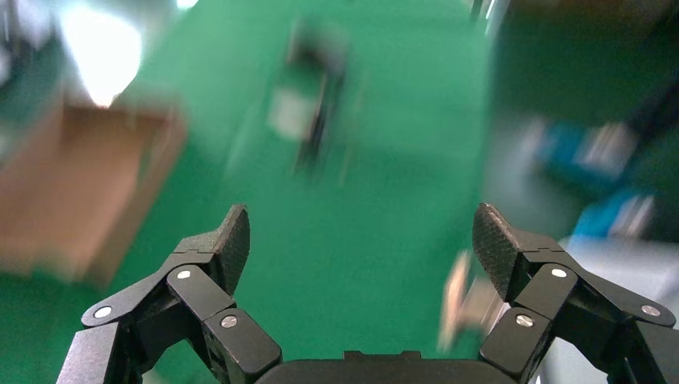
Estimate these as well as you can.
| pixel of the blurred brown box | (77,192) |
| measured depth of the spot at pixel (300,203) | 374 millimeters |
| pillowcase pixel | not in frame |
